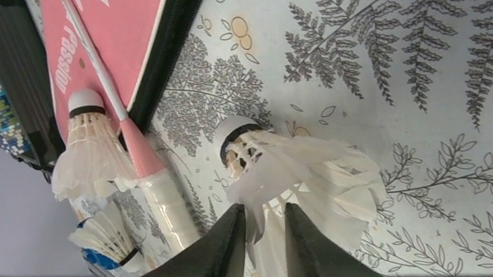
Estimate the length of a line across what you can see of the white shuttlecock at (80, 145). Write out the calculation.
Physical span ≈ 7.3 cm
Opposite edges: (69, 113), (99, 197)
Span in pixels = √((99 - 69)² + (197 - 113)²) = 89 px
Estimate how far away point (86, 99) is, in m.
0.30
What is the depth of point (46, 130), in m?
0.41
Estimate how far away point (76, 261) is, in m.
0.78
